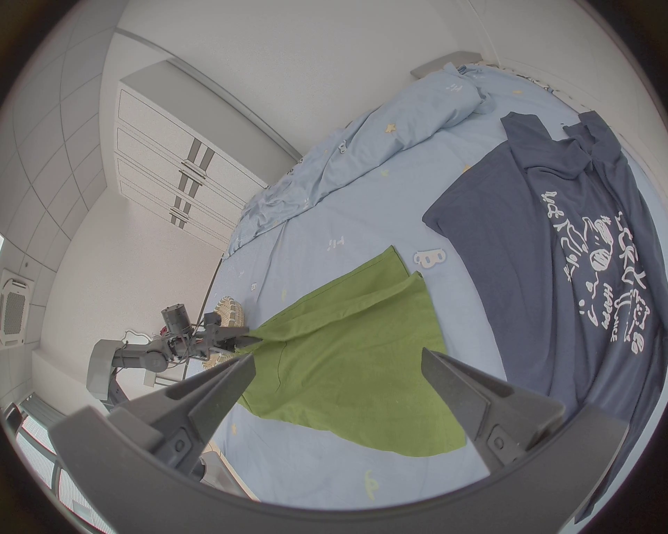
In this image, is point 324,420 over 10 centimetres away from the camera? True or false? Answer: true
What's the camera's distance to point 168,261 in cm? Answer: 213
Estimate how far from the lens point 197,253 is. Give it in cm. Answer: 241
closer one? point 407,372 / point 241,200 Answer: point 407,372
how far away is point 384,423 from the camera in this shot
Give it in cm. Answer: 18
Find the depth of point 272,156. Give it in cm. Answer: 132
